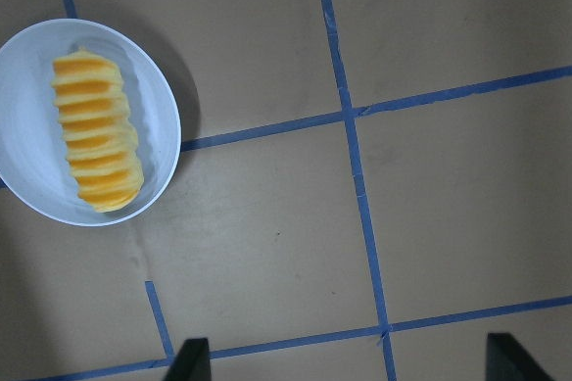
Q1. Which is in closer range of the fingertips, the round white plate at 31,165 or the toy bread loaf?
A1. The toy bread loaf

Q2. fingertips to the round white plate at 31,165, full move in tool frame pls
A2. 30.3 cm left; 4.1 cm up; 31.7 cm forward

